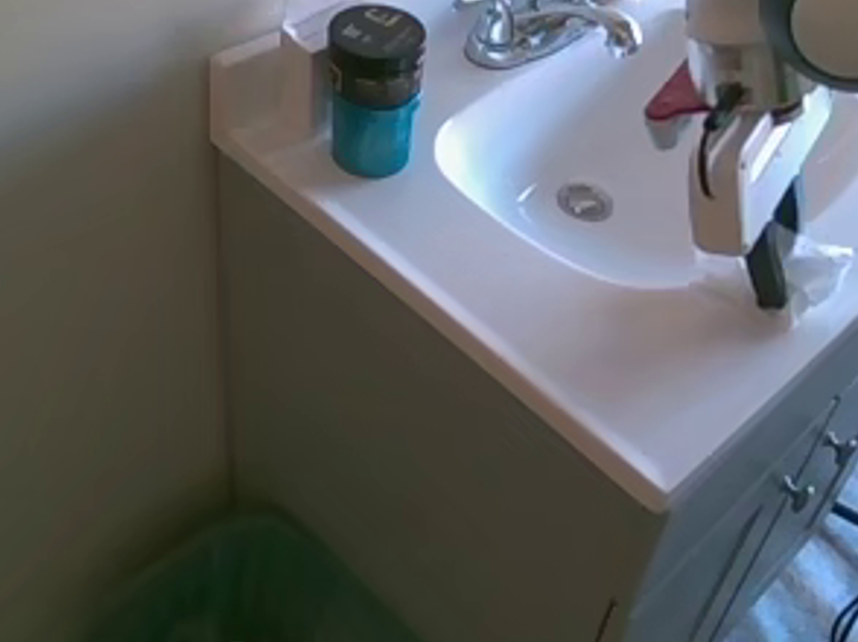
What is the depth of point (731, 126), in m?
0.728
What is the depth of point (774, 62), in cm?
71.7
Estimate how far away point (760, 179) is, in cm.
74.3
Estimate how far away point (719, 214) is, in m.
0.724
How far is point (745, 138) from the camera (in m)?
0.720
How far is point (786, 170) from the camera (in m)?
0.783
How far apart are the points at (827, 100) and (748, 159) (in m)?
0.156
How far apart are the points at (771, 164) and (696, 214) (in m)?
0.068
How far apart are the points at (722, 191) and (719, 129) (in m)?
0.038
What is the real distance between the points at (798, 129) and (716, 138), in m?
0.113
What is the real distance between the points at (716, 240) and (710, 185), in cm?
4.2
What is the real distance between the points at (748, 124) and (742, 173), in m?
0.038
